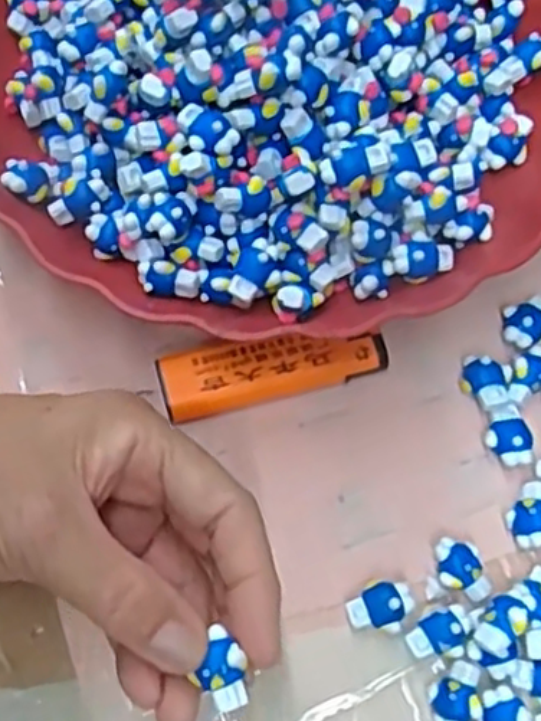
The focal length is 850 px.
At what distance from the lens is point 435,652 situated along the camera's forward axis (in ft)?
0.931

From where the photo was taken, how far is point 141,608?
0.726 ft

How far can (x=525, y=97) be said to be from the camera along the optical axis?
1.121 feet

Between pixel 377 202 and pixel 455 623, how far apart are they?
0.469ft

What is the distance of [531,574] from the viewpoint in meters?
0.295

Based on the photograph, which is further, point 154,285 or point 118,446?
point 154,285

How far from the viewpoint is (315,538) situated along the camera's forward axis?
0.299 metres

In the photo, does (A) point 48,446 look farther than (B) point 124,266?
No

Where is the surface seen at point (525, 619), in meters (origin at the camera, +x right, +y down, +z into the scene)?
(0.078, 0.080, 0.271)

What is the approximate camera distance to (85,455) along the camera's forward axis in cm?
23.5

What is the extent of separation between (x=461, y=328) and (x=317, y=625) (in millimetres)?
120

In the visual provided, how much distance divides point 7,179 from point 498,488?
204 millimetres

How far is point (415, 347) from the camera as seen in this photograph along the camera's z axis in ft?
1.048

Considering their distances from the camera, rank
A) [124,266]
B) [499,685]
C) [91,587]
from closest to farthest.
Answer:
[91,587]
[499,685]
[124,266]

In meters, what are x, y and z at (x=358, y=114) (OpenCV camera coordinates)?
(0.030, -0.085, 0.300)

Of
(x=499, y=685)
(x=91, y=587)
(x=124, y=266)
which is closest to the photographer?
(x=91, y=587)

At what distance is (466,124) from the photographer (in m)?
0.321

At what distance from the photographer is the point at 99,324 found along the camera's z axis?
1.017ft

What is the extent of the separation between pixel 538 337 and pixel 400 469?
69 mm

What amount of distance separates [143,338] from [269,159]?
78 millimetres

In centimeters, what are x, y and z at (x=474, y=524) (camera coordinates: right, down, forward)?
(7.0, 5.7, 30.3)

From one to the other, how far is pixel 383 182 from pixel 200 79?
71 mm

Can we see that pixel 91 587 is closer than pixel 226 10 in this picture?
Yes
